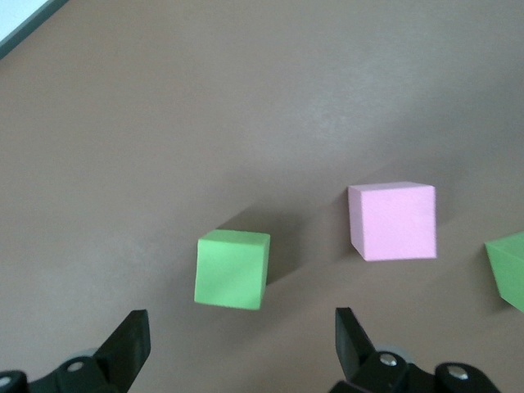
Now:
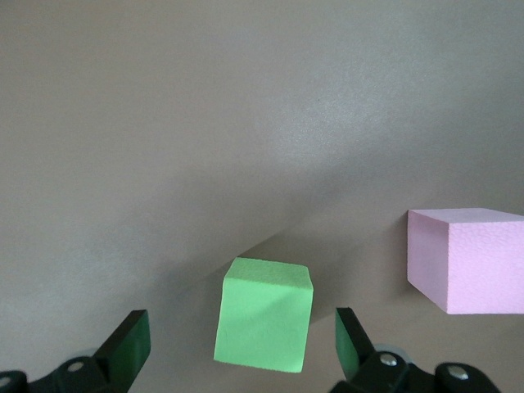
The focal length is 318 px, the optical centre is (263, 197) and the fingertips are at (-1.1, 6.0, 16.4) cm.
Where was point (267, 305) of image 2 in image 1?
[232, 259]
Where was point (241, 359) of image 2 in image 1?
[214, 300]
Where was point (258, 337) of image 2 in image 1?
[226, 283]
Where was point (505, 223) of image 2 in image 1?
[404, 189]
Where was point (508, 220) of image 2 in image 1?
[406, 187]
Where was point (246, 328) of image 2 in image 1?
[216, 277]
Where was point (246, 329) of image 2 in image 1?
[216, 277]
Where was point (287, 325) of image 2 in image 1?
[247, 273]
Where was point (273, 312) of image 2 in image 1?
[237, 264]
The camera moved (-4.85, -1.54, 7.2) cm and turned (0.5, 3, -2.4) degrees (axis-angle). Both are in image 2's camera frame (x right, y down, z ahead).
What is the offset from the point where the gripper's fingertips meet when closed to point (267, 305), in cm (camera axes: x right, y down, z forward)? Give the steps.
In image 1: (232, 259)
Lens distortion: small
With the camera's turn undone = (232, 259) rotated by (-0.5, -3, 2.4) degrees = (212, 261)
Parallax in x = 212 − 267 = -55 px
Pixels from centre = 212 − 263 = -51 px
Depth = (focal length × move right − pixels from centre × move ahead) ÷ parallax = (318 × (-4.85) − (-51) × 7.2) ÷ (-55) = (-1542.3 − (-367.2)) ÷ (-55) = -1175.1 ÷ (-55) = 21.4 cm
Right of the camera = (x − centre x) × depth ÷ focal length = (267 − 263) × 21.4 ÷ 318 = 0.3 cm
Down from the camera = (y − centre y) × depth ÷ focal length = (305 − 197) × 21.4 ÷ 318 = 7.3 cm
From the fingertips = (right, down, depth) − fingertips = (0.3, 7.3, 21.4) − (-1.1, 6.0, 16.4) = (1.4, 1.3, 5.0) cm
Between the fingers? no
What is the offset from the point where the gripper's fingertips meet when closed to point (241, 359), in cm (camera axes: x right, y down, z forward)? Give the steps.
In image 1: (214, 300)
Lens distortion: small
With the camera's turn undone = (214, 300) rotated by (-0.5, -3, 2.4) degrees = (192, 302)
Parallax in y = 302 − 359 = -57 px
Pixels from centre = 302 − 197 = 105 px
Depth = (focal length × move down − pixels from centre × move ahead) ÷ parallax = (318 × (-1.54) − 105 × 7.2) ÷ (-57) = (-489.72 − 756) ÷ (-57) = -1245.72 ÷ (-57) = 21.9 cm
Right of the camera ≈ -1.6 cm
Down from the camera ≈ 11.3 cm
From the fingertips = (right, down, depth) − fingertips = (-1.6, 11.3, 21.9) − (-1.1, 6.0, 16.4) = (-0.5, 5.3, 5.5) cm
Between the fingers? no
